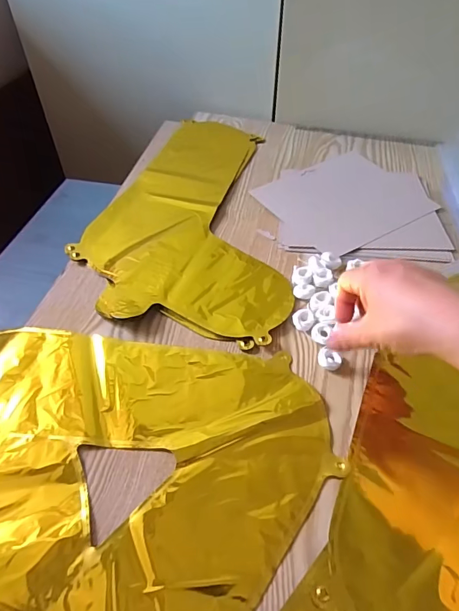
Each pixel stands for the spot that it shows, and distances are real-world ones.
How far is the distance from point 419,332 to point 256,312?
173 millimetres

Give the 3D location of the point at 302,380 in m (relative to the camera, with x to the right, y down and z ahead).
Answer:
(0.064, 0.066, 0.367)

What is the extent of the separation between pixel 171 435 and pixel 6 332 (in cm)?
20.7

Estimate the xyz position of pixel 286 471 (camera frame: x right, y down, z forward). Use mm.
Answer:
(43, 125, 316)

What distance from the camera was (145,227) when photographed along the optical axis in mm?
510

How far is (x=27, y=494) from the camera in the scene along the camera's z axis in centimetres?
30.7

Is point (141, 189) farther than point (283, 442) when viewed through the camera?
Yes

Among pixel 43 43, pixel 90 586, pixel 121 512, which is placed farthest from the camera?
pixel 43 43

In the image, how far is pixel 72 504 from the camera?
0.984 ft

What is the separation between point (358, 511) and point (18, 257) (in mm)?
454

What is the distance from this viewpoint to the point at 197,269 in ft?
1.503

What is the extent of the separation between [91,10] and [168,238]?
0.557 meters

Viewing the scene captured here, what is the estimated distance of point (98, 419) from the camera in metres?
0.343

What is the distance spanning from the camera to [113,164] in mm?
960

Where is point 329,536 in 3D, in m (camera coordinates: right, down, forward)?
(0.068, 0.158, 0.286)

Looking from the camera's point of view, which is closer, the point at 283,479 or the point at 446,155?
the point at 283,479

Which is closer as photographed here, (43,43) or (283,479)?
(283,479)

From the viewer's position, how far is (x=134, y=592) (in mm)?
259

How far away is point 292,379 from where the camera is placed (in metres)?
0.367

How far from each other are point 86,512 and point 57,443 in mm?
64

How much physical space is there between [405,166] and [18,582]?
0.657 metres

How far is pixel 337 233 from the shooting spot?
0.510m

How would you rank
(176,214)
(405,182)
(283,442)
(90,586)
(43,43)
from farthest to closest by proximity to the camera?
(43,43) → (405,182) → (176,214) → (283,442) → (90,586)
